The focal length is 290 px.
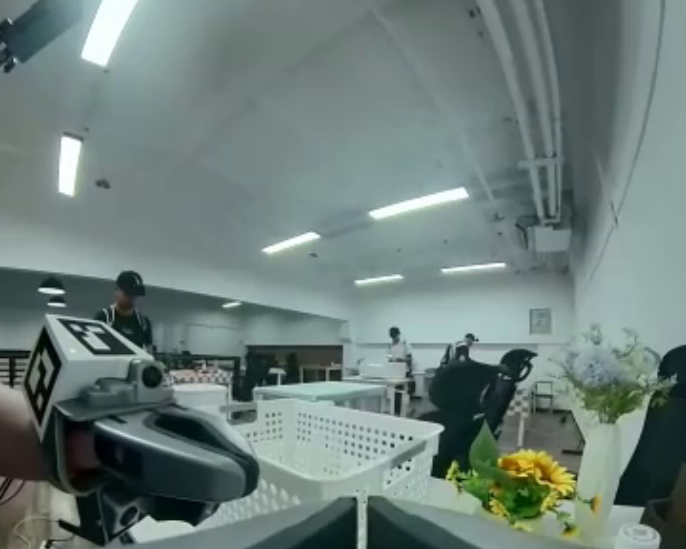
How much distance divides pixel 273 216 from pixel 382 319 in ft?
10.576

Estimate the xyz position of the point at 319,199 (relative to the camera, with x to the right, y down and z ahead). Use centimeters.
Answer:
(-39.9, -126.9, 499.6)

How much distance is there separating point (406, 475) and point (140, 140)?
464.9 centimetres

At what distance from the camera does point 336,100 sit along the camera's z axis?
3.073 m

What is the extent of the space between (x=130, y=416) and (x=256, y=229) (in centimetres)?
629.8

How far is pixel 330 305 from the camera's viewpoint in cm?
683.9

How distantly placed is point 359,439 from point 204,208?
18.355 ft

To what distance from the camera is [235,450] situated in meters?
0.148

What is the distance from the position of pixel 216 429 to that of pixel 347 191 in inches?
188.97

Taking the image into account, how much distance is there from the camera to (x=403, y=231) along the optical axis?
5691 millimetres

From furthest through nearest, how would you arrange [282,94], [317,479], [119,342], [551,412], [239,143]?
[551,412], [239,143], [282,94], [119,342], [317,479]

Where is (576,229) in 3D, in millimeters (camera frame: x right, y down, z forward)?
(3485, -881, 3773)

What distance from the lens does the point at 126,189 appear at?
4.316m

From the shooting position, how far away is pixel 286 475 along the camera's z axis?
0.203 meters

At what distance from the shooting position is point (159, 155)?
3787 mm

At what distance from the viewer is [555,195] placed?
105.44 inches

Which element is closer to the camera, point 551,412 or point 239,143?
point 239,143

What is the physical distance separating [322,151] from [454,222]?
261.4cm

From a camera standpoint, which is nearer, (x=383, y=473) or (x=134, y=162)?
(x=383, y=473)

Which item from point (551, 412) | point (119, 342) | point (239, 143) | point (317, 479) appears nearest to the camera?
point (317, 479)

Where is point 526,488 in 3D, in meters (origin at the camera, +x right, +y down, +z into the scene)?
(0.255, 0.278, 0.276)

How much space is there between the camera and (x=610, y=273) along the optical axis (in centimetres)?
201.5

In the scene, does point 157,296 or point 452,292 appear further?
point 452,292
